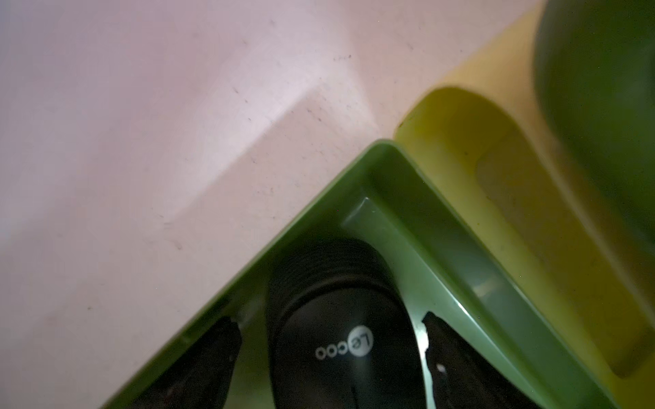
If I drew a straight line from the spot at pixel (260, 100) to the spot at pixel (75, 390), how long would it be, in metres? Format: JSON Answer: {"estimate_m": 0.148}
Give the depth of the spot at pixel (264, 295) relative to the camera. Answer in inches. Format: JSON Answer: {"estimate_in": 4.2}
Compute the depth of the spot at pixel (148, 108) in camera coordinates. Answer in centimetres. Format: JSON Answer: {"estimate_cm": 11.0}
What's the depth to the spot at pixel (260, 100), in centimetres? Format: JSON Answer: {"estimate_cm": 11.3}
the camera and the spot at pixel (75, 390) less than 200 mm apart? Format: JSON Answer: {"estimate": true}
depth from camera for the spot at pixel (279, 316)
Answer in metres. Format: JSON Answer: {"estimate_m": 0.078}
